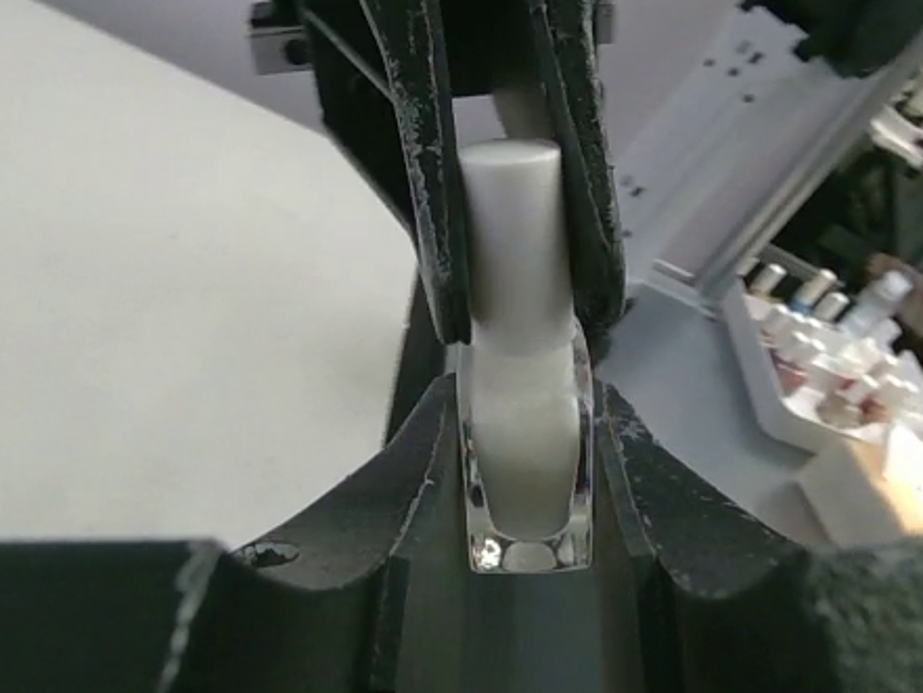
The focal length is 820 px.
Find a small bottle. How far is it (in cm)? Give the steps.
Location: (878, 300)
Opposite edges: (847, 333), (906, 274)
Size in pixels = √((906 − 847)² + (333 − 274)²) = 83 px
Physical size ≈ 9.5 cm
Depth = focal length × physical size ÷ size in pixels = 820 × 9.5 ÷ 83 = 93.9 cm
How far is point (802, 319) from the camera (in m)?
0.844
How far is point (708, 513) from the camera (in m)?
0.089
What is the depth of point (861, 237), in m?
3.171
